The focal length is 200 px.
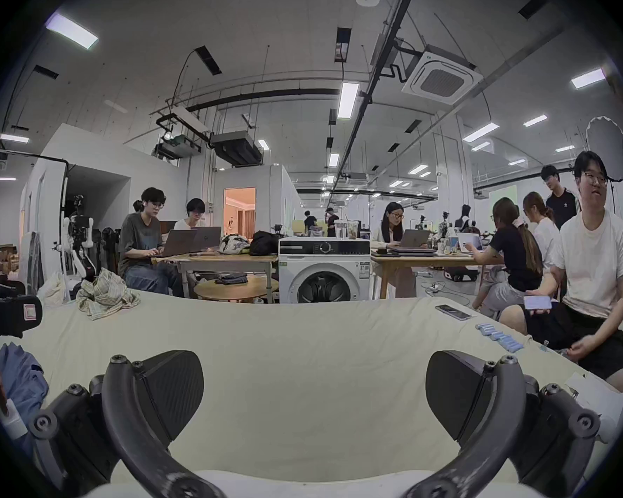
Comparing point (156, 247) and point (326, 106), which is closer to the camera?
point (156, 247)

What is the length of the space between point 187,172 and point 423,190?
8.666 meters

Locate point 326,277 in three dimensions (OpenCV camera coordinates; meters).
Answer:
(0.096, 0.188, 1.283)

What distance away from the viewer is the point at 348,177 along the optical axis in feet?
25.516

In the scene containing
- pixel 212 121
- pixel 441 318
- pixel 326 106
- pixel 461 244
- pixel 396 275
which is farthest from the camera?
pixel 326 106

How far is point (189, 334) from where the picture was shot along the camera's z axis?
1.706 ft

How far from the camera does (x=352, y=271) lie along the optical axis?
1223 millimetres

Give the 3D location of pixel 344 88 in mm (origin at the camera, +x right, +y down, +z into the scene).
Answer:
(546, -2730, 2655)

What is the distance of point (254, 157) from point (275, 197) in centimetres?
139.5

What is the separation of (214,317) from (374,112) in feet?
23.933

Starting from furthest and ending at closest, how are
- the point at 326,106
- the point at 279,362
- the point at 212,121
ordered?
the point at 326,106 > the point at 212,121 > the point at 279,362

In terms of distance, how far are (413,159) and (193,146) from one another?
7.749 meters

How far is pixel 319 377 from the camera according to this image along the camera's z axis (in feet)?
1.225

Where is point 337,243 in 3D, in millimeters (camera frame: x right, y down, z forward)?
(161, -31, 1214)

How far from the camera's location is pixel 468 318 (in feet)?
1.922

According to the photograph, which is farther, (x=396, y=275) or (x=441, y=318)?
(x=396, y=275)

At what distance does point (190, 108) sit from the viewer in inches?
121.75

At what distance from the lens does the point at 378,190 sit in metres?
7.805

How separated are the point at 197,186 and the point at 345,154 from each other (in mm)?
4914

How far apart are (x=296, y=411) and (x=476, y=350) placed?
50.4cm

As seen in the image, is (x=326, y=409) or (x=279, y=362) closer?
(x=326, y=409)

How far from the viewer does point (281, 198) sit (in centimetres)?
611.4

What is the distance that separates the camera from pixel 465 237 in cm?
142.6
